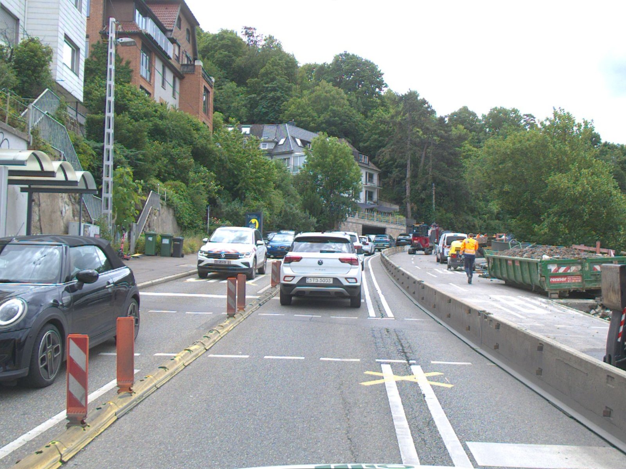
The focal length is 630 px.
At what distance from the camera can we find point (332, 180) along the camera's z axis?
244 ft

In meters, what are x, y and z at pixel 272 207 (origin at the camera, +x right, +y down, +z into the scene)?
(-3.51, -2.23, 54.70)

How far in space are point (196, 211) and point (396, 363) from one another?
35227 mm

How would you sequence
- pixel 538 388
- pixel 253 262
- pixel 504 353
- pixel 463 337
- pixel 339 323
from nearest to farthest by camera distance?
pixel 538 388 → pixel 504 353 → pixel 463 337 → pixel 339 323 → pixel 253 262

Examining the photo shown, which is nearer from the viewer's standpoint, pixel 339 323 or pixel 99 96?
pixel 339 323

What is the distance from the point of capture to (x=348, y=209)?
77.1 m

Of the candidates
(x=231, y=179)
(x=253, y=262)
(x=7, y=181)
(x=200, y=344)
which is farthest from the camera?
(x=231, y=179)

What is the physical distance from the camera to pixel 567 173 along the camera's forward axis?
38.6 metres

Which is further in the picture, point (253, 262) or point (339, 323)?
point (253, 262)

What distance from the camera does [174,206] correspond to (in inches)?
1474

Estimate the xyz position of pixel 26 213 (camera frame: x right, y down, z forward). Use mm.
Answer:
(-7861, -550, 17574)

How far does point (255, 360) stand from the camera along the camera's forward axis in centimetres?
778

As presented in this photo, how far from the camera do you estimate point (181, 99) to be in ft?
199

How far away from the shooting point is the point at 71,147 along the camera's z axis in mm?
21429

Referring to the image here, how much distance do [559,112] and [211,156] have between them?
24378 mm

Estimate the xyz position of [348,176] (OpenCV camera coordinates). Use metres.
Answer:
(4.27, -6.61, 75.10)

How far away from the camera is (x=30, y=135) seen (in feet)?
59.3

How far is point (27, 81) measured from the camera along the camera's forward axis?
2670 cm

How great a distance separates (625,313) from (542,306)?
9401 millimetres

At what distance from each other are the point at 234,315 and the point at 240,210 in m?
36.9

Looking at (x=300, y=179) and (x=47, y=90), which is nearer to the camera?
(x=47, y=90)

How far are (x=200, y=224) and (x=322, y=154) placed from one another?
35.5 metres

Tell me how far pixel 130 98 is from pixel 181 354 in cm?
3878
